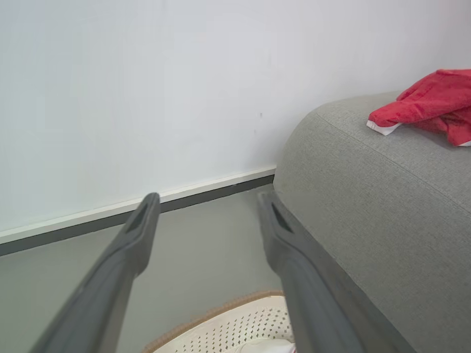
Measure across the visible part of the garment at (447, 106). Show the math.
Actual span ≈ 9.0 cm
Opposite edges: (443, 133), (453, 70)
Span in the image = √((453 - 443)² + (133 - 70)²) = 64 px
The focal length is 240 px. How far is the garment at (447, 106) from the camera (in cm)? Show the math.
Distance = focal length · actual span / span in the image = 240 · 9.0 / 64 = 33.8 cm
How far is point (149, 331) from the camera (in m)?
0.463
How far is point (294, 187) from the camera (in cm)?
53.5
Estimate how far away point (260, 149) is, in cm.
69.1
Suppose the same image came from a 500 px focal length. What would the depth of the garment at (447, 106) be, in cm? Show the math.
Distance = focal length · actual span / span in the image = 500 · 9.0 / 64 = 70.3 cm
